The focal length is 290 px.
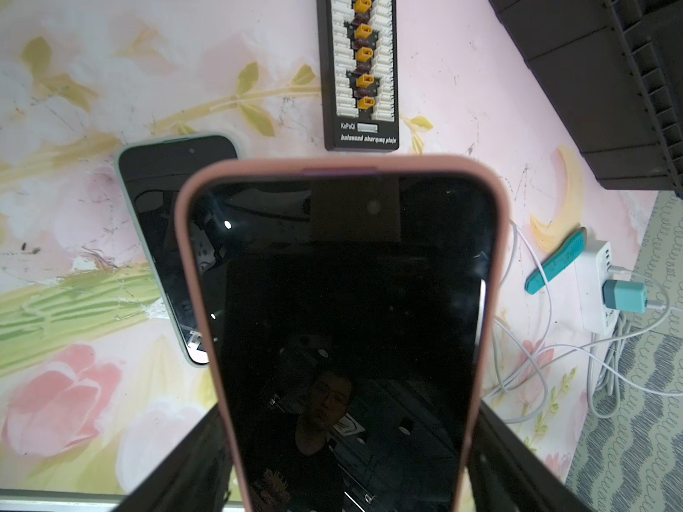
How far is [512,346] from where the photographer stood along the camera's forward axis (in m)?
0.406

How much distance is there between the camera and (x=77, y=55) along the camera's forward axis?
174 millimetres

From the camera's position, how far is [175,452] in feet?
0.241

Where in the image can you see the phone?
(344,288)

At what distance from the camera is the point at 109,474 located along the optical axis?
20.9cm

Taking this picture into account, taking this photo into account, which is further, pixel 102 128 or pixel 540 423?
pixel 540 423

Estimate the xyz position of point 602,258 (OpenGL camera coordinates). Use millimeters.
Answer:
(411, -4, -440)

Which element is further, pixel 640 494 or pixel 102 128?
pixel 640 494

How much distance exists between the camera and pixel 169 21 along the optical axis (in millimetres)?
190

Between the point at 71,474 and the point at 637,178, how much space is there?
0.699 meters

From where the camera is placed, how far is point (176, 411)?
0.222 m

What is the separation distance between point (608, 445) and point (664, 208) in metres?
0.490

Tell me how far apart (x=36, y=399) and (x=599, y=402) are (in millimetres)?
827

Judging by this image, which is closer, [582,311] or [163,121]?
[163,121]

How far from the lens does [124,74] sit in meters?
0.184

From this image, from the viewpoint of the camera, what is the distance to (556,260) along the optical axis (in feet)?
1.360

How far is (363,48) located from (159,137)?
0.547 feet

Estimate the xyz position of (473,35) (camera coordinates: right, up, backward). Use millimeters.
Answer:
(145, 226, -306)
